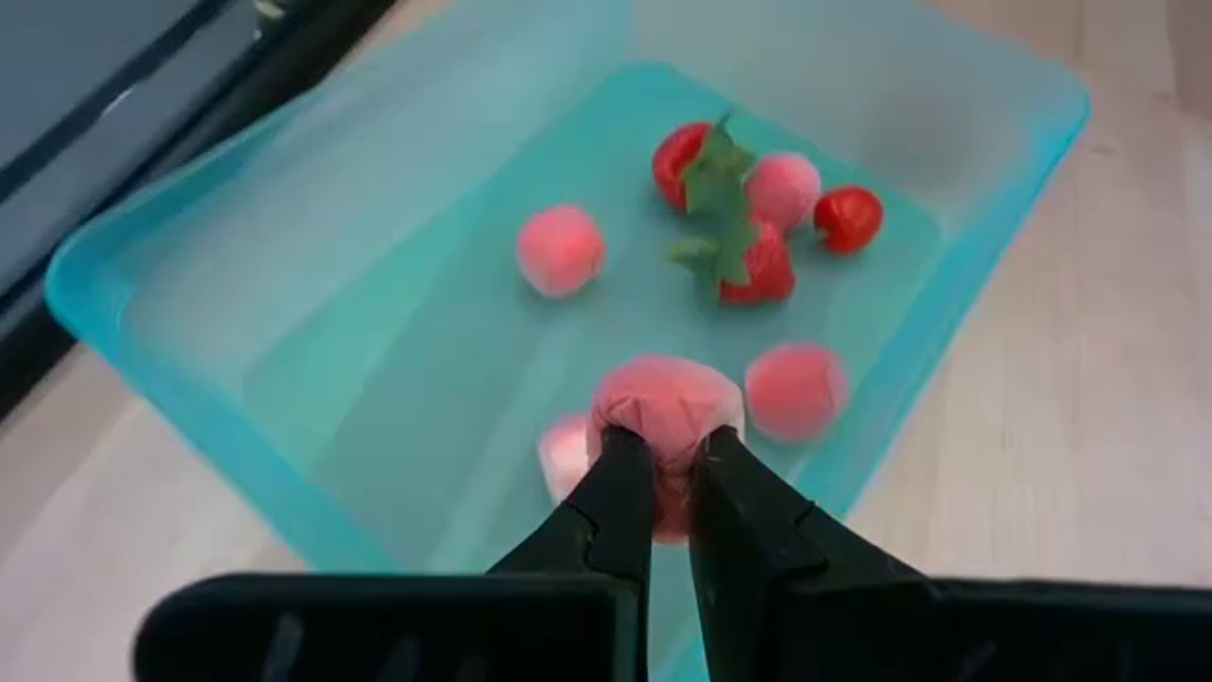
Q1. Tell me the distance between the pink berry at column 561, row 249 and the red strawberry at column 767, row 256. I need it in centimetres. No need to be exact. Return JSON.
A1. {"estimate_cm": 7}

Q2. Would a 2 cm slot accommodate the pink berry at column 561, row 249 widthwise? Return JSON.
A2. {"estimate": false}

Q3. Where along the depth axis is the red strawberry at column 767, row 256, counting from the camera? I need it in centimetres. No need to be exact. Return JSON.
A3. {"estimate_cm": 21}

